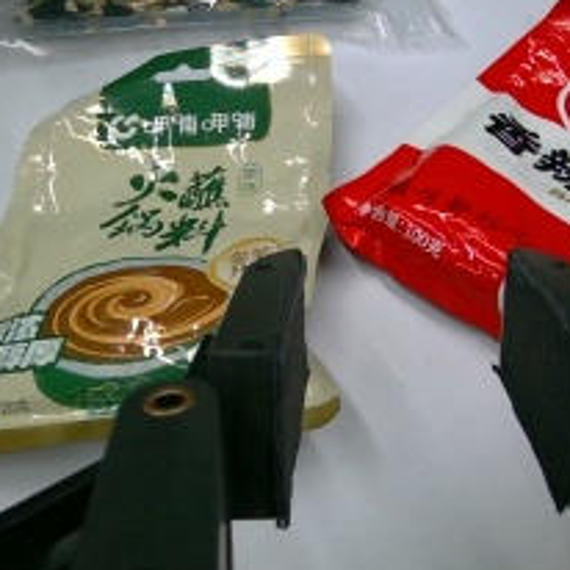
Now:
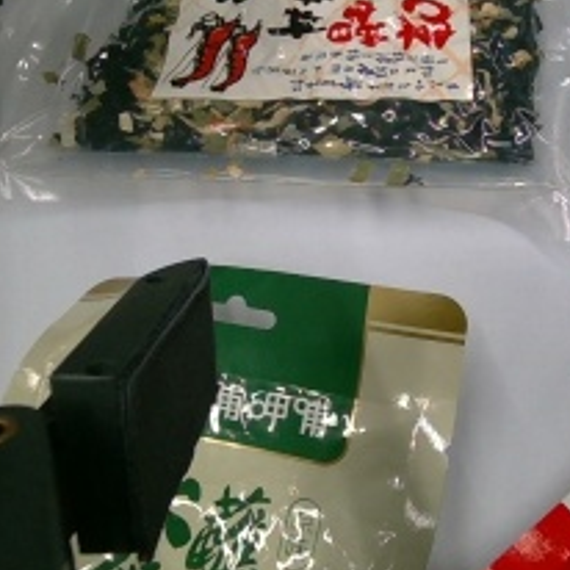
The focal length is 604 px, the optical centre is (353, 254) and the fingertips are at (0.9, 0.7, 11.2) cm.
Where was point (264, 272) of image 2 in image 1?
[199, 49]
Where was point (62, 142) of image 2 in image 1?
[22, 21]
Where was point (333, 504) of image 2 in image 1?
[267, 159]
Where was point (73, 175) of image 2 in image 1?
[38, 36]
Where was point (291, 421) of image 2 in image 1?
[232, 127]
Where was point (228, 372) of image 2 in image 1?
[184, 110]
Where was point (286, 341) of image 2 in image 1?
[219, 85]
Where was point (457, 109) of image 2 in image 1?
out of view
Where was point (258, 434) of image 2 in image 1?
[211, 137]
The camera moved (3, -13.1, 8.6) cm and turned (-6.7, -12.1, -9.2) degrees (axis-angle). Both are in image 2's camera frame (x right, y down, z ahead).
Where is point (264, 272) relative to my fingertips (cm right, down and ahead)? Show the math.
In image 1: (199, 49)
Lens distortion: small
Corrected for the turn = (199, 49) rotated by (6.7, 12.1, 9.2) degrees = (366, -40)
Disparity in y = -40 - 272 = -312 px
Pixels from centre = -40 - 254 = -294 px
Depth = (focal length · move down - pixels from centre · move ahead) / disparity = (604 · (-13.1) - (-294) · 8.6) / (-312) = (-7912.4 - (-2528.4)) / (-312) = -5384 / (-312) = 17.3 cm
Right of the camera = (x - centre x) · depth / focal length = (264 - 353) · 17.3 / 604 = -2.5 cm
Down from the camera = (y - centre y) · depth / focal length = (272 - 254) · 17.3 / 604 = 0.5 cm
Offset = (right, down, depth) - fingertips = (-2.5, 0.5, 17.3) - (0.9, 0.7, 11.2) = (-3.4, -0.2, 6.1) cm
Would the fingertips close on that exact spot? no
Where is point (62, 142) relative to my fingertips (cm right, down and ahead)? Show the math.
In image 1: (22, 21)
Lens distortion: small
Corrected for the turn = (22, 21) rotated by (6.7, 12.1, 9.2) degrees = (203, -81)
Disparity in y = -81 - 142 = -223 px
Pixels from centre = -81 - 254 = -335 px
Depth = (focal length · move down - pixels from centre · move ahead) / disparity = (604 · (-13.1) - (-335) · 8.6) / (-223) = (-7912.4 - (-2881)) / (-223) = -5031.4 / (-223) = 22.6 cm
Right of the camera = (x - centre x) · depth / focal length = (62 - 353) · 22.6 / 604 = -10.9 cm
Down from the camera = (y - centre y) · depth / focal length = (142 - 254) · 22.6 / 604 = -4.2 cm
Offset = (right, down, depth) - fingertips = (-10.9, -4.2, 22.6) - (0.9, 0.7, 11.2) = (-11.8, -4.9, 11.4) cm
Would the fingertips close on that exact spot? no
